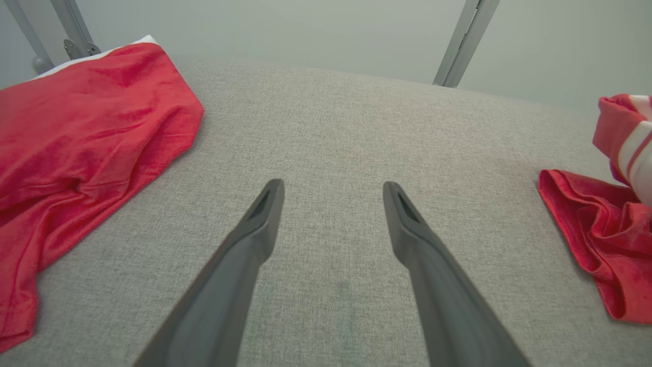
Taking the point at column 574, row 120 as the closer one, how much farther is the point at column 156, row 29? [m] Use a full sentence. The depth of the point at column 156, row 29 exceeds that of the point at column 574, row 120 by 0.269 m.
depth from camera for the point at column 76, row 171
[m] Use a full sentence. The distance from the camera to the point at column 76, row 171 is 0.147 m.
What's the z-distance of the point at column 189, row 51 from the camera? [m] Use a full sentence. The distance from the camera to the point at column 189, row 51 comes out to 0.658 m.
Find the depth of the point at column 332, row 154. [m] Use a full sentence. The camera is separated from the point at column 332, row 154 by 0.226 m.
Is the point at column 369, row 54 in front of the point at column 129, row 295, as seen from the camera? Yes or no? no
